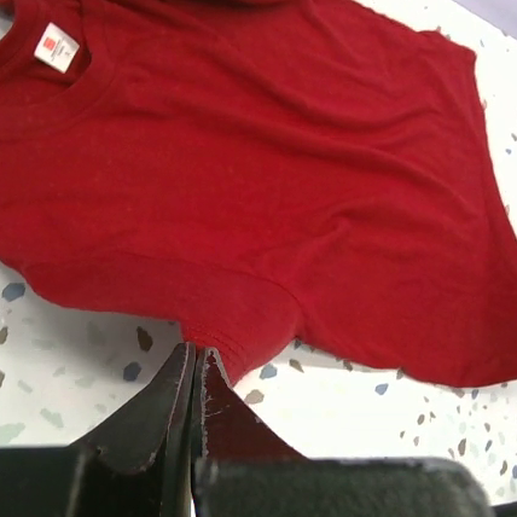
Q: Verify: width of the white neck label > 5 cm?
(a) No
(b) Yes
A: (a)
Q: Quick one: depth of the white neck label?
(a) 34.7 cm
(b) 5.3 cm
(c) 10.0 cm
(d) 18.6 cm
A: (a)
